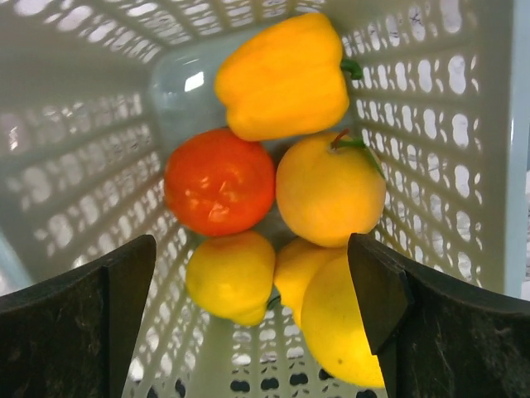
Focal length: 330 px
**What's the fingertip-to-target distance if the target is the lumpy yellow fruit at x=230, y=269? Report lengths in cm. No need to be exact.**
9 cm

